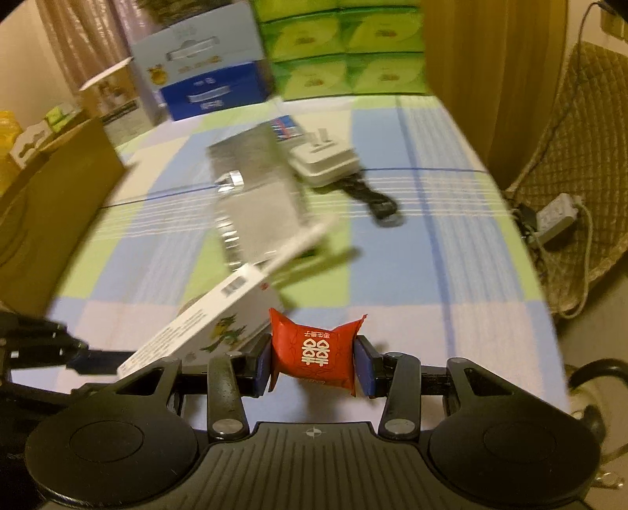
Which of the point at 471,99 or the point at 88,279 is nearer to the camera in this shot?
the point at 88,279

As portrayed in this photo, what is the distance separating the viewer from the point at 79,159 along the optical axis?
33.1cm

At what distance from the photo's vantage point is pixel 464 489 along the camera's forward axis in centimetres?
3.5

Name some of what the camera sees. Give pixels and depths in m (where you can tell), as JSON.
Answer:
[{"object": "charger", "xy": [324, 163], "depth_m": 0.290}, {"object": "cardboard box", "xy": [51, 204]}]

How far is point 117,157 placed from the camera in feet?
1.389

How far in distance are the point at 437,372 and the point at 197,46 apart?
607 millimetres

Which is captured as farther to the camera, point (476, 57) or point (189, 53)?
point (476, 57)

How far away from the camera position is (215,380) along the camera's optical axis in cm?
7.8

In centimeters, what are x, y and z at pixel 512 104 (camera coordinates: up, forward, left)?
(46.5, 57.8, -55.5)

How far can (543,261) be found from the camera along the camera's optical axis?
55.0cm

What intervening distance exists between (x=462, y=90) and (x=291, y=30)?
0.488 meters

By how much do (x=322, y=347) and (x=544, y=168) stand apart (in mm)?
825

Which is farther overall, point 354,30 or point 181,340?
point 354,30

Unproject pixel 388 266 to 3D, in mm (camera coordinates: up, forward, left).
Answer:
(3, 238, -62)

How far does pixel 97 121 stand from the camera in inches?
13.94

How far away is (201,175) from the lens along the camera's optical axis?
14.79 inches

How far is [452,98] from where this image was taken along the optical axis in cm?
61.6

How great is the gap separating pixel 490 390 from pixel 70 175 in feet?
1.718
